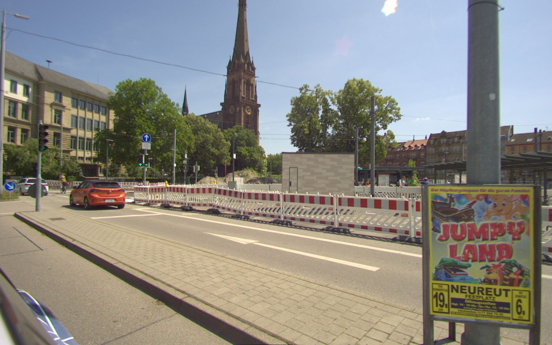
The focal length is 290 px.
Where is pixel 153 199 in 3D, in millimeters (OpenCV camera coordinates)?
(-6868, 1608, 16722)

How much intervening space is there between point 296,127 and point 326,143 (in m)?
6.24

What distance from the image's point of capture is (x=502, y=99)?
1.86 metres

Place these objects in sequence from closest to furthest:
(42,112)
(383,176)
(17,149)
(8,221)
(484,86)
(484,86), (8,221), (383,176), (17,149), (42,112)

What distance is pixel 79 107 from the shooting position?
62339mm

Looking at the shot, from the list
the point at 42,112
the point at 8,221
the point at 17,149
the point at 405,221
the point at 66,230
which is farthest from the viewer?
the point at 42,112

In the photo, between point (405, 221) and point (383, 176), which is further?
point (383, 176)

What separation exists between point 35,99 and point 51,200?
48.9 meters

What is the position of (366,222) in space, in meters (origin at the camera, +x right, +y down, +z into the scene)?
(3.45, 1.79, 10.43)

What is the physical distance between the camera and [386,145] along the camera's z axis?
2150 inches

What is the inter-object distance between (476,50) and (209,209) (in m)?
15.3

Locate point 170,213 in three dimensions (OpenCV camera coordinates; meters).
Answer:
(-4.59, 1.87, 13.02)

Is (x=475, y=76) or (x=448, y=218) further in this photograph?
(x=448, y=218)

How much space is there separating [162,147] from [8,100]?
2659 centimetres

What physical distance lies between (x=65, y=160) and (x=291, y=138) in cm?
3932

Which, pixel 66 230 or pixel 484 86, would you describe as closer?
pixel 484 86

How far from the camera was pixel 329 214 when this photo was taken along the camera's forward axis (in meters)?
14.1

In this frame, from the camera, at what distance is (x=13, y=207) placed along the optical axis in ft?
48.7

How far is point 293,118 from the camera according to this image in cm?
5778

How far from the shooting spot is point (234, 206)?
1802cm

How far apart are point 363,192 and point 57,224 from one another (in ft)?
54.9

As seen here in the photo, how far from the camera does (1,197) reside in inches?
701

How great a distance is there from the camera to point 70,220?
898 centimetres
